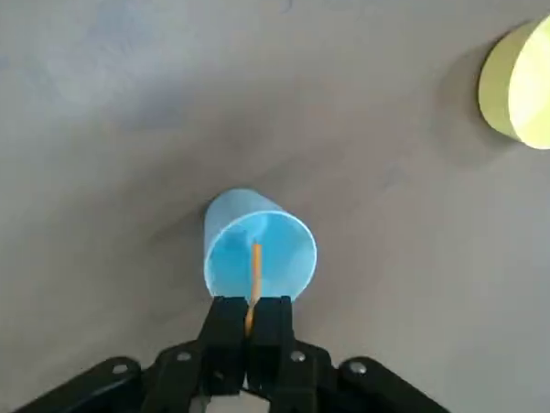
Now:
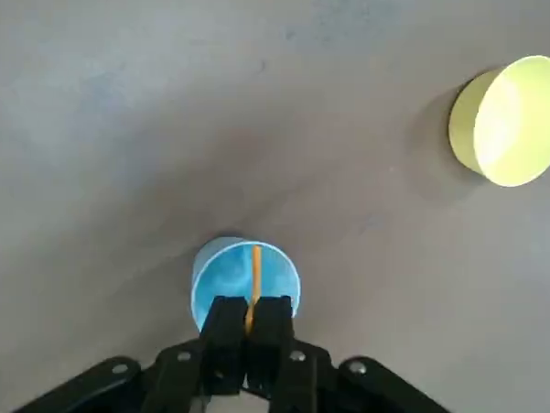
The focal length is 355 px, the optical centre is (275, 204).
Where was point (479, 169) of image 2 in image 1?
[511, 132]
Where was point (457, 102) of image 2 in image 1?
[488, 60]
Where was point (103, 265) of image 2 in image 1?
[106, 218]
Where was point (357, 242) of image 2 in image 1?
[375, 207]
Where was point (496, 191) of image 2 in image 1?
[522, 161]
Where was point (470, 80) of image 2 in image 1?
[504, 35]
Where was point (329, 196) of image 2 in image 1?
[349, 155]
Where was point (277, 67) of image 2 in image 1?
[299, 7]
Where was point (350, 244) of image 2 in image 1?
[368, 209]
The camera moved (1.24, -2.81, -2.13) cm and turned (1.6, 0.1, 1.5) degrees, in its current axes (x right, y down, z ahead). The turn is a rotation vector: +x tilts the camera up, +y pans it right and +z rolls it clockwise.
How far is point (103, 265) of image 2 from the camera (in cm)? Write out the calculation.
Match in image 1: (106, 218)
Lens distortion: small
With the camera's turn undone = (106, 218) rotated by (-1.6, -0.1, -1.5) degrees = (106, 232)
Shift in y = 232 - 265 = -33 px
Pixels from centre = 232 - 204 = 28 px
Depth = (focal length × move down - pixels from centre × move ahead) / shift = (355 × (-2.81) - 28 × (-2.13)) / (-33) = (-997.55 - (-59.64)) / (-33) = -937.91 / (-33) = 28.4 cm
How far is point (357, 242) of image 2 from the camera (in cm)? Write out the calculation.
Match in image 1: (375, 207)
Lens distortion: small
With the camera's turn undone = (375, 207) rotated by (-1.6, -0.1, -1.5) degrees = (375, 214)
Shift in y = 214 - 242 = -28 px
Pixels from centre = 214 - 204 = 10 px
Depth = (focal length × move down - pixels from centre × move ahead) / shift = (355 × (-2.81) - 10 × (-2.13)) / (-28) = (-997.55 - (-21.3)) / (-28) = -976.25 / (-28) = 34.9 cm
